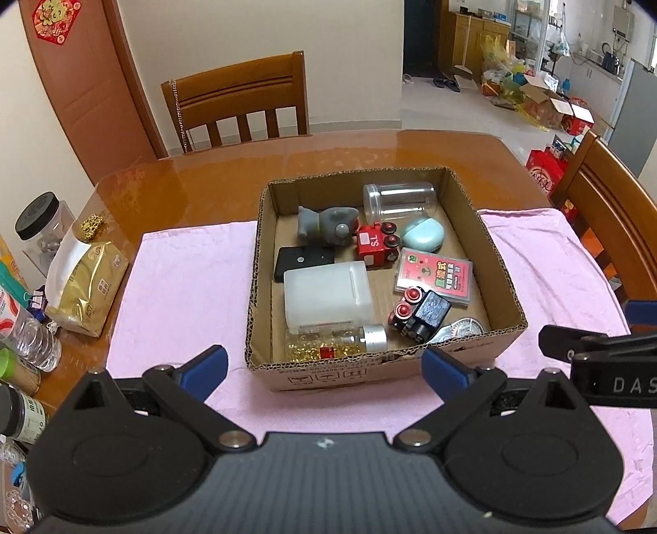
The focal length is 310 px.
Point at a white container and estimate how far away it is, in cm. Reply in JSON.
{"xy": [328, 296], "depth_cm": 28.5}
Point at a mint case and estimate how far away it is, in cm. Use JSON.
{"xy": [423, 235], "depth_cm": 35.1}
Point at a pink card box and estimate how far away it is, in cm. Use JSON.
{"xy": [435, 276], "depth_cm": 32.3}
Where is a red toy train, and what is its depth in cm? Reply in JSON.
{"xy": [376, 246], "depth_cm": 33.8}
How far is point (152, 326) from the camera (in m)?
0.341
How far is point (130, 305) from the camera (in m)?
0.361
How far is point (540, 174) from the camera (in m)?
1.292
